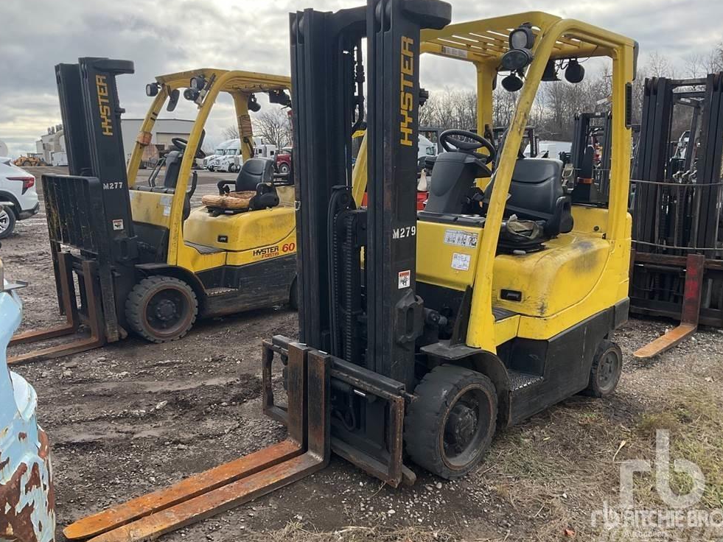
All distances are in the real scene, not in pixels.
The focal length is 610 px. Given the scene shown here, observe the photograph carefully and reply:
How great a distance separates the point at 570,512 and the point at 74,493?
8.91ft

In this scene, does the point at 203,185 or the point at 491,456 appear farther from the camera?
the point at 203,185

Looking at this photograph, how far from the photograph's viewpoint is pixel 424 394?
3335 mm

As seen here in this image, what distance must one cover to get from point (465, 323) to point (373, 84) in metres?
1.43

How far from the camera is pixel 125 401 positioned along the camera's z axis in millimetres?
4737

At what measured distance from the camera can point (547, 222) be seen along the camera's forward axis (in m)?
4.18

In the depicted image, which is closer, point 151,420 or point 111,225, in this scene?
point 151,420

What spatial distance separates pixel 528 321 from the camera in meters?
3.87

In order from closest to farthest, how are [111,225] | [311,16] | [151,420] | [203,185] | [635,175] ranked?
[311,16], [151,420], [111,225], [635,175], [203,185]

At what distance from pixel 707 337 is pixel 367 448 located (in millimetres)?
4560

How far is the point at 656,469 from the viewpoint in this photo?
365 centimetres

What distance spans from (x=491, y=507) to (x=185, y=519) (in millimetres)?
1584

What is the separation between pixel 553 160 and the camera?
4271mm

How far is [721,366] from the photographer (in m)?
5.50

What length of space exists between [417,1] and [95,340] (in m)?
4.60

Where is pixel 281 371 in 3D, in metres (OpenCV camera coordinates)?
(-0.70, 0.89, 5.40)

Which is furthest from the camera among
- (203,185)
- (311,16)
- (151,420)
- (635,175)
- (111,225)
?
(203,185)

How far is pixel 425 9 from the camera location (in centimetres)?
303

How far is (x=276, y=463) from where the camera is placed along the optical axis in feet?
11.6

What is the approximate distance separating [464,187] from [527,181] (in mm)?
523

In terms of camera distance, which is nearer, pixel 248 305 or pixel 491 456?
pixel 491 456

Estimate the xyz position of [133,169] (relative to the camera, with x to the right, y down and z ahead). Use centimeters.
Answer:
(-258, -115, 693)

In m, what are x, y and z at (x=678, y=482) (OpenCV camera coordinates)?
(1.83, 1.22, 3.50)
